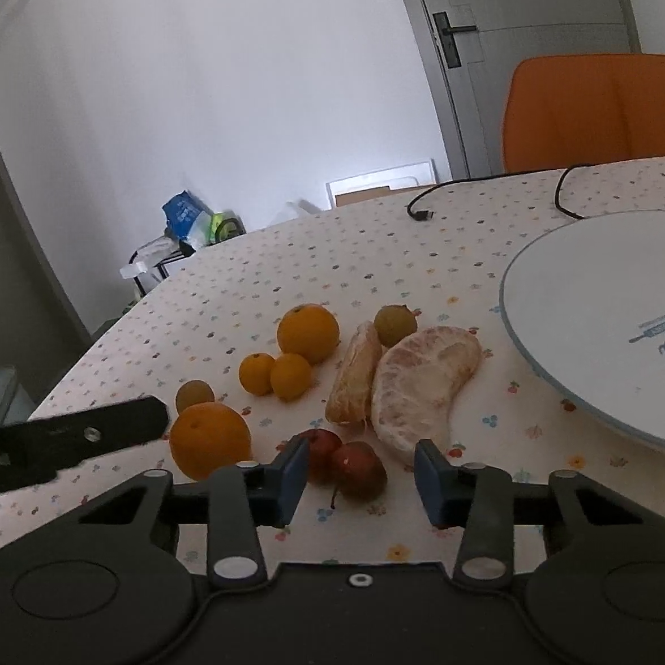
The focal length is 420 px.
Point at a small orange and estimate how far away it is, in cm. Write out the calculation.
Location: (256, 368)
Edges: (253, 394), (258, 353)
Span in the image = sqrt((258 - 253)^2 + (394 - 353)^2) = 41 px
True span: about 2.6 cm
Distance from the camera = focal length * true span / span in the image = 420 * 2.6 / 41 = 26.6 cm
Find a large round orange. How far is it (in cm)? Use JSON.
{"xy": [208, 437], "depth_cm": 18.8}
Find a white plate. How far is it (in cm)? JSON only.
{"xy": [664, 322], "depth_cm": 19.2}
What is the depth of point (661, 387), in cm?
16.1
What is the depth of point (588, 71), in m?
0.531
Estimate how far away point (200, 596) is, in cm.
5.0
